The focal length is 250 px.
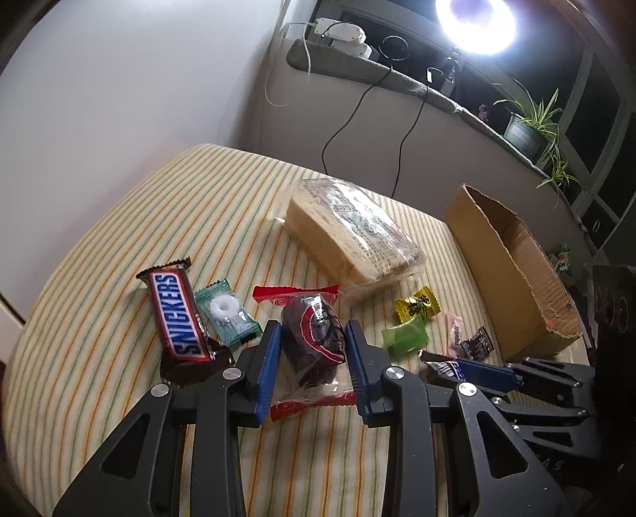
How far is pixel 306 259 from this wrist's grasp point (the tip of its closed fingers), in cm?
7.5

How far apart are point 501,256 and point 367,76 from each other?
0.476m

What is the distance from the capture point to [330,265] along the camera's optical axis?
0.587 feet

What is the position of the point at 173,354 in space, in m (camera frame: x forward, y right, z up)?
(0.101, -0.069, -0.044)

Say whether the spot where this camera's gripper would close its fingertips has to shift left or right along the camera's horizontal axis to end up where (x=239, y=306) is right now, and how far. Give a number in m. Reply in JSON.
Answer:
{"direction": "left", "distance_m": 0.046}

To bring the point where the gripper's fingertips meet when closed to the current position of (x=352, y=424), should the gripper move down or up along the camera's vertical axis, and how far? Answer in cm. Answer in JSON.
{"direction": "down", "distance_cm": 5.6}

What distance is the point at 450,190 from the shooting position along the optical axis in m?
0.591

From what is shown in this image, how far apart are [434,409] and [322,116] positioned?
0.589 metres

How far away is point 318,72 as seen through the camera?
43.0 centimetres

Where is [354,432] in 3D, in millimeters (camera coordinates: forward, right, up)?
(114, 23, -95)

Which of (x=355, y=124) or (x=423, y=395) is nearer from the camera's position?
(x=423, y=395)

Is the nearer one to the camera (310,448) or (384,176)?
(310,448)

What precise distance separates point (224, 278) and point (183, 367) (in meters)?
0.069

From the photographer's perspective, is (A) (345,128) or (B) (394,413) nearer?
(B) (394,413)

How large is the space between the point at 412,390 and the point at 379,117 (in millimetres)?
582

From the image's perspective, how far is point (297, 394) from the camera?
10.0cm

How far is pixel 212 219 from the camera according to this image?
0.634ft

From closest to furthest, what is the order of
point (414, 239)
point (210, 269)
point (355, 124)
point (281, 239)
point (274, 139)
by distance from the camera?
point (210, 269) < point (281, 239) < point (414, 239) < point (355, 124) < point (274, 139)

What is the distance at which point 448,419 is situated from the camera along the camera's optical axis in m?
0.062

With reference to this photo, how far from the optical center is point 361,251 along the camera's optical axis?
0.562 feet

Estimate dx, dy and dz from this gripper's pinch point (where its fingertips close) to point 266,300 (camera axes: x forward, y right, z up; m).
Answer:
(0.015, -0.029, 0.013)

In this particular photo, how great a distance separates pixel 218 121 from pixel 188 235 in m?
0.317

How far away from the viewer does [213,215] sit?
7.78 inches

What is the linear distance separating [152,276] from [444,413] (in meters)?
0.158

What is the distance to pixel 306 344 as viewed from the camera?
0.105 m

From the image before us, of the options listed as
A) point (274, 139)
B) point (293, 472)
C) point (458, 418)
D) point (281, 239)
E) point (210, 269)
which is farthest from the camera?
point (274, 139)

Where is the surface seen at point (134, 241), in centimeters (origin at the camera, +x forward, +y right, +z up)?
(15.3, -14.0, 1.8)
